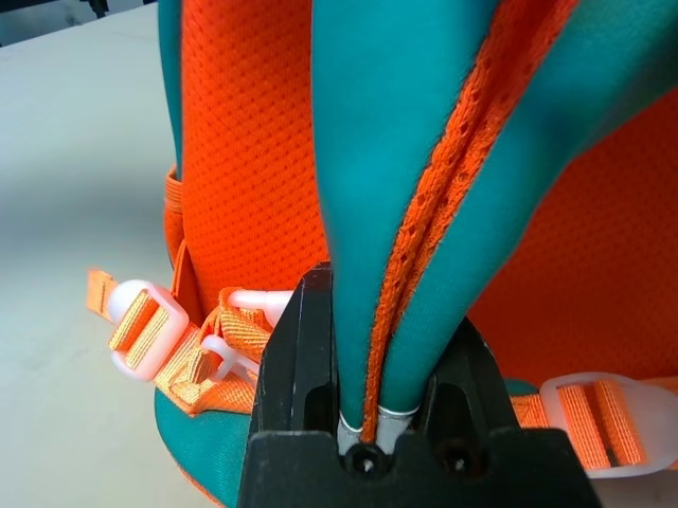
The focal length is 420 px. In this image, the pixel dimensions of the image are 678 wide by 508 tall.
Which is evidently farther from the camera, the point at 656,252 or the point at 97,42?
the point at 97,42

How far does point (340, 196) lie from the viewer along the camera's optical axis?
0.247 feet

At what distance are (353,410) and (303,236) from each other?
0.065 meters

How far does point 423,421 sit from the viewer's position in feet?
0.268

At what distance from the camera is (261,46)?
0.368 ft

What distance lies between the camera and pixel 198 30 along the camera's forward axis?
11.5cm

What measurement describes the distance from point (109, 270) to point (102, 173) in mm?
126

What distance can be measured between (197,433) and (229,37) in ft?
0.378

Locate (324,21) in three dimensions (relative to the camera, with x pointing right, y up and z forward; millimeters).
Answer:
(-1, 39, 71)

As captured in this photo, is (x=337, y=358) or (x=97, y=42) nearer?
(x=337, y=358)

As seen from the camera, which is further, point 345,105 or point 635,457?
point 635,457

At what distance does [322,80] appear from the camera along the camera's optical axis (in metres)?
0.074

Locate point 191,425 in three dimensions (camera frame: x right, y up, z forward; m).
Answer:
(-0.043, -0.054, 0.130)

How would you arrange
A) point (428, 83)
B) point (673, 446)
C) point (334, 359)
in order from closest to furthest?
point (428, 83), point (334, 359), point (673, 446)

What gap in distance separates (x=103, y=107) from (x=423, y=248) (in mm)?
484

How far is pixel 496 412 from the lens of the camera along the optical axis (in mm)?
71

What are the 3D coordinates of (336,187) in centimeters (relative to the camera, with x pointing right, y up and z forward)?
(0.1, 1.2, 7.6)

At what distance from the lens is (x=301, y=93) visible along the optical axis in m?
0.115

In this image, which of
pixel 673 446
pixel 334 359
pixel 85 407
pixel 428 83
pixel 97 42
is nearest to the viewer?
pixel 428 83

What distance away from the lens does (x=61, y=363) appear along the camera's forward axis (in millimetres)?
226

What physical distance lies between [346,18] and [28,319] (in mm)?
267

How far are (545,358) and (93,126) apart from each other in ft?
1.466

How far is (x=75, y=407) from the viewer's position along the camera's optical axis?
20.8 cm
